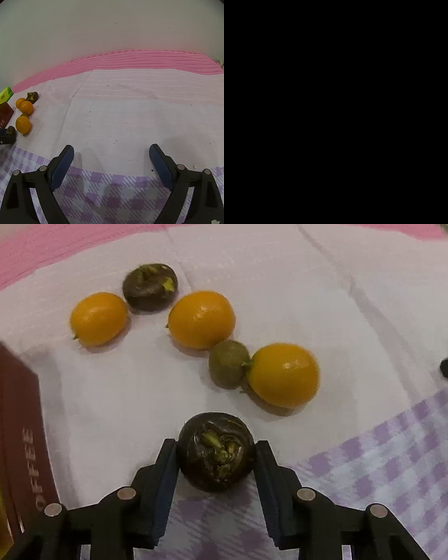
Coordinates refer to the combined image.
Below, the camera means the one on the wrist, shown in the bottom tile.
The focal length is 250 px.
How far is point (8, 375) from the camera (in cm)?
12.6
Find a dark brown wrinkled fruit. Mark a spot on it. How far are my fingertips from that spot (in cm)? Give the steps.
Where the fingertips would meet: pixel (213, 446), depth: about 13.1 cm
Dark brown wrinkled fruit: pixel (216, 458), depth: about 10.7 cm
Ahead = object depth - fingertip depth = 10.7 - 13.1 = -2.4 cm
Right of the fingertips: about 0.1 cm
Down from the fingertips: about -0.1 cm
Straight-line distance = sqrt(ahead^2 + right^2 + down^2) = sqrt((-2.4)^2 + 0.1^2 + (-0.1)^2) = 2.4 cm
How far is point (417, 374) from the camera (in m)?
0.171
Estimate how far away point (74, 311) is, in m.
0.157
